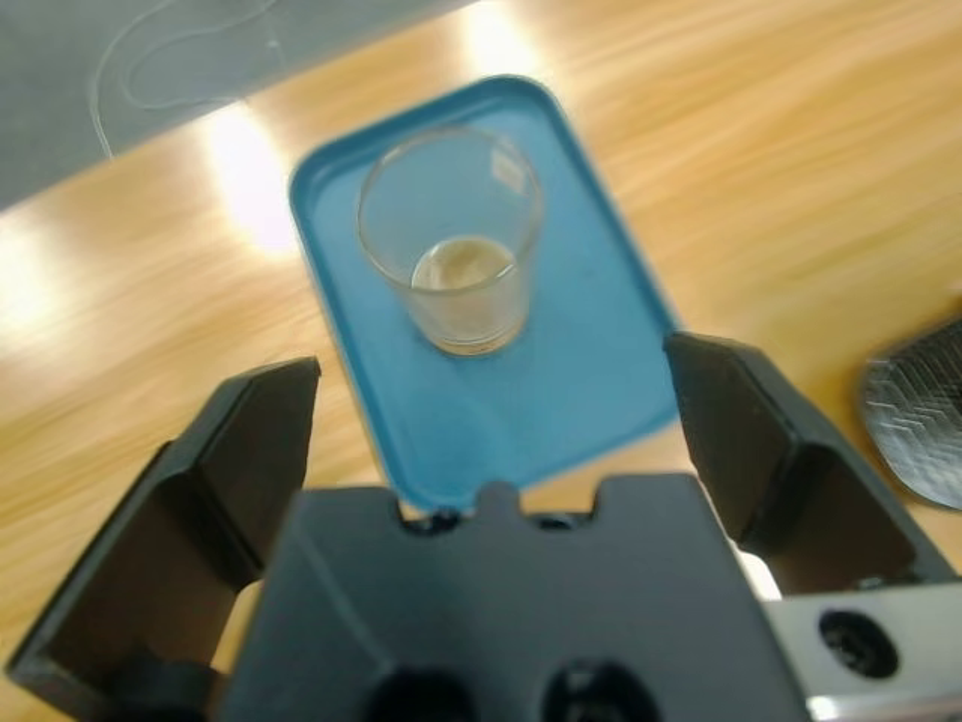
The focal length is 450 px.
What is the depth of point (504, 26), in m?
0.29
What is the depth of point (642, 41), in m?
0.28
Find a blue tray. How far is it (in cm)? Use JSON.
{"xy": [579, 387], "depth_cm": 23.7}
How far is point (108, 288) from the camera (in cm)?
27.2
